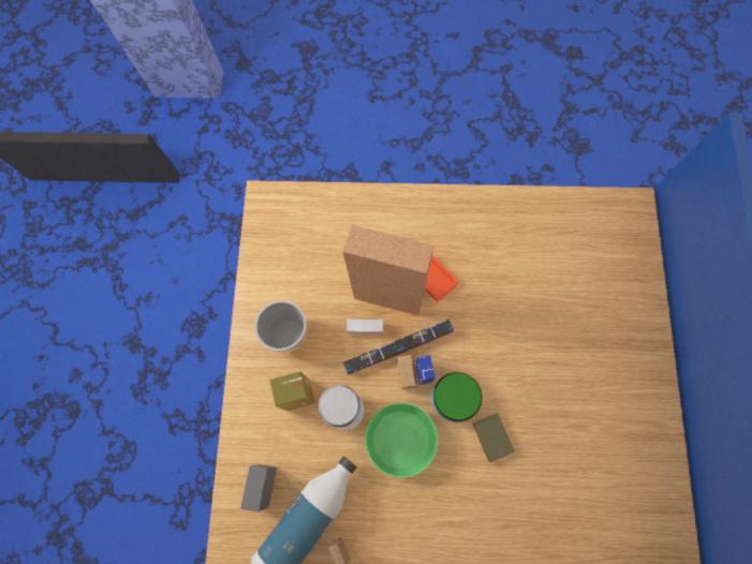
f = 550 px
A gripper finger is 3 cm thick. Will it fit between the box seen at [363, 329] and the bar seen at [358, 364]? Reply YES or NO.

NO

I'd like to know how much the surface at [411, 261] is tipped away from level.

0 deg

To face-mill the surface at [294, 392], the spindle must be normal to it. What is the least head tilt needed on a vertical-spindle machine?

0 deg

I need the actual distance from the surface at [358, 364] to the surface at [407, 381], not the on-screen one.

9 cm

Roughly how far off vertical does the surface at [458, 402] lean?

90 deg

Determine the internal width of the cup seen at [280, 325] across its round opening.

8 cm

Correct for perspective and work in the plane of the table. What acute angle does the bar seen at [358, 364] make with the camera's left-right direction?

22 deg

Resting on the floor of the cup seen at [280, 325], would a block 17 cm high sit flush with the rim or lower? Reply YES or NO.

NO

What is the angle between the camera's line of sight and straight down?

17 deg

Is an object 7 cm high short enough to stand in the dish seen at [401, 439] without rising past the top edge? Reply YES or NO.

NO

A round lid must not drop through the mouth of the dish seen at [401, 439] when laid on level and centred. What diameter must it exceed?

12 cm

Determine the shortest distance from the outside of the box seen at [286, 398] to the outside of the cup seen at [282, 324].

4 cm

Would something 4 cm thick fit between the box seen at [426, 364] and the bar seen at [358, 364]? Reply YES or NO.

NO

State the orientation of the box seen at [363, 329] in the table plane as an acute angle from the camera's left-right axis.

1 deg

